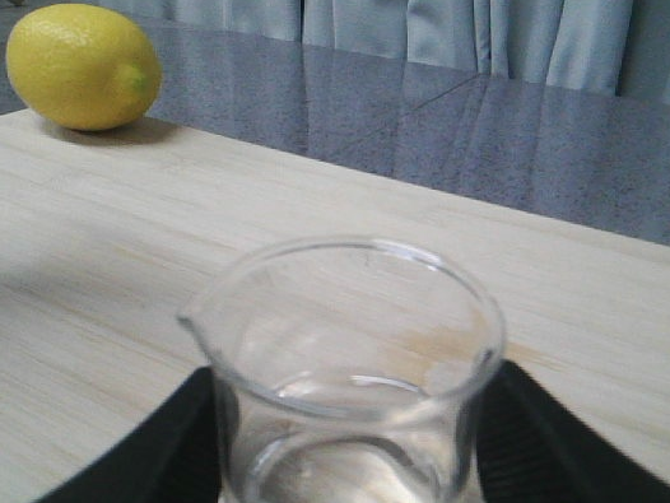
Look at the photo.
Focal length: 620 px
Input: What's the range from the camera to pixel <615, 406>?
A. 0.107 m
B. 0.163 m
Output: B. 0.163 m
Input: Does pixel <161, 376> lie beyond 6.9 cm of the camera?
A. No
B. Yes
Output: B. Yes
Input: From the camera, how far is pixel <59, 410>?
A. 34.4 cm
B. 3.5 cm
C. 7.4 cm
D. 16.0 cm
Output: D. 16.0 cm
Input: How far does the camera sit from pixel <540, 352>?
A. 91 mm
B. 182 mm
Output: B. 182 mm
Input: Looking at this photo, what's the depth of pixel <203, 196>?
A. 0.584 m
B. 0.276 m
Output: B. 0.276 m
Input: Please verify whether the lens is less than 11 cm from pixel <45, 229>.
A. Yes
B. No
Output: B. No
